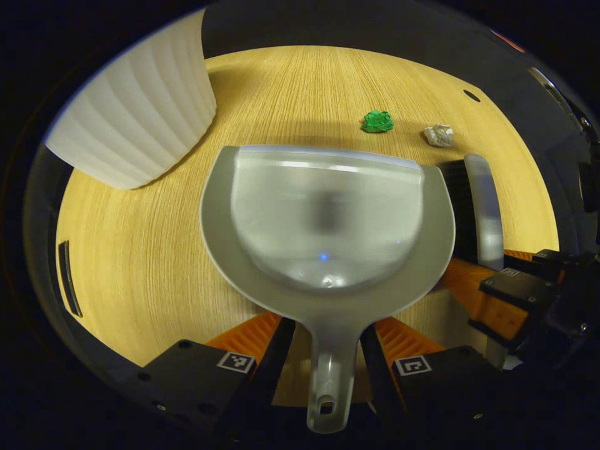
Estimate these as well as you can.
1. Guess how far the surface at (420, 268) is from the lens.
It's 5.1 in away.
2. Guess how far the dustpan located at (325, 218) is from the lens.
It's 6.3 in away.
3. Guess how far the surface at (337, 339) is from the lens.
It's 3.9 in away.
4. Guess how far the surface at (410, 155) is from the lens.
It's 7.7 in away.
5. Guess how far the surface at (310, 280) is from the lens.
It's 5.8 in away.
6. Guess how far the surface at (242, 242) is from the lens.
It's 6.1 in away.
